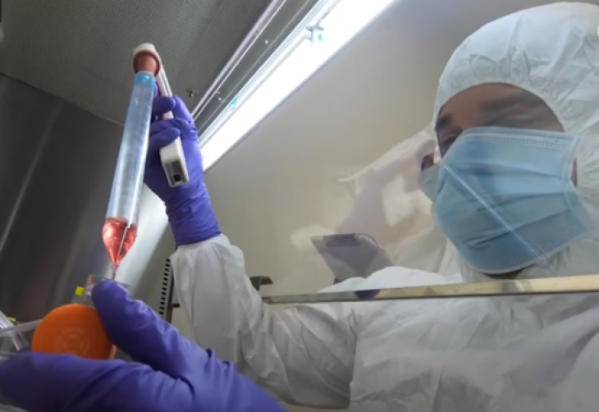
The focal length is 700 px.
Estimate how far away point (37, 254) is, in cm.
105.3
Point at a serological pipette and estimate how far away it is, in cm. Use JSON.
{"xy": [131, 161], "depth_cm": 72.7}
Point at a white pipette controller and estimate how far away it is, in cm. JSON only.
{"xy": [174, 148], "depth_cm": 80.9}
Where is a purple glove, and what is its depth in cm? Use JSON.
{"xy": [189, 194], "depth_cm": 90.2}
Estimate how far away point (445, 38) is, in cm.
101.9
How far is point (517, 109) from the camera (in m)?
0.74
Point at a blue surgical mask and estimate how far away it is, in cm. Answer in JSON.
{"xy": [509, 198], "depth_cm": 70.3}
